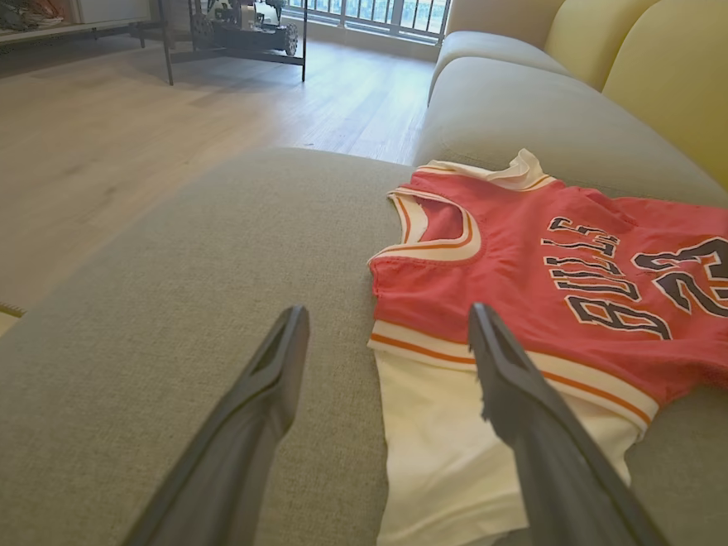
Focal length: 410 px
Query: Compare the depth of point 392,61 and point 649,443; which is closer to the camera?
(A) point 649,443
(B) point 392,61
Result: (A)
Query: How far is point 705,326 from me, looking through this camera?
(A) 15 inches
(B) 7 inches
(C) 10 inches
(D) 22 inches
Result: (C)
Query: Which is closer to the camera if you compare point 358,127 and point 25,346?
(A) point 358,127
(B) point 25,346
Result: (B)
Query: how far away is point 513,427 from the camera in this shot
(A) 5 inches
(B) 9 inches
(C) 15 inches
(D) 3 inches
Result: (D)
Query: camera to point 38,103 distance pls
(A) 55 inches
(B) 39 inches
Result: (A)
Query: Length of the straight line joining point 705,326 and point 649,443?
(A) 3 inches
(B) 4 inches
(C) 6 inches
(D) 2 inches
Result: (B)
